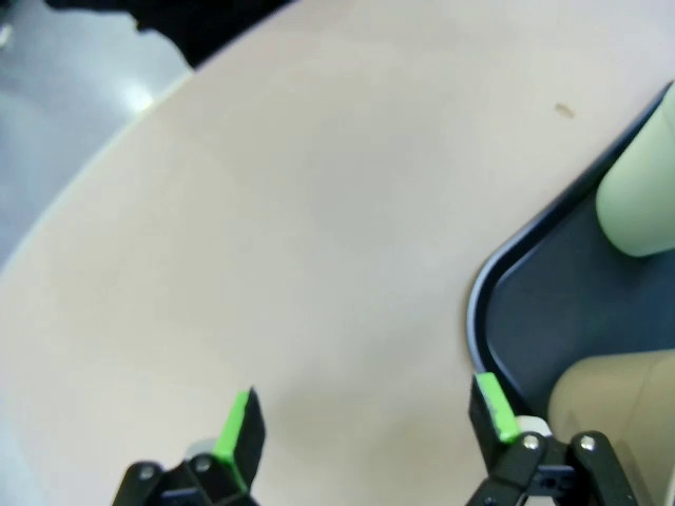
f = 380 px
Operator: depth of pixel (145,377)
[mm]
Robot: 268 mm
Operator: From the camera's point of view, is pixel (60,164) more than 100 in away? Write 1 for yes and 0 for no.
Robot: 0
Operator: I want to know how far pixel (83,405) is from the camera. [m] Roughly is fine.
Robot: 0.28 m
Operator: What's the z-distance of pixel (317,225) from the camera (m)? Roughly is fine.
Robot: 0.26 m
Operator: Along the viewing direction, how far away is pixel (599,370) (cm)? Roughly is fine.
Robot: 17 cm
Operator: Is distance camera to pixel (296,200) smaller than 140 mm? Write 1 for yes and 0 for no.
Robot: 0
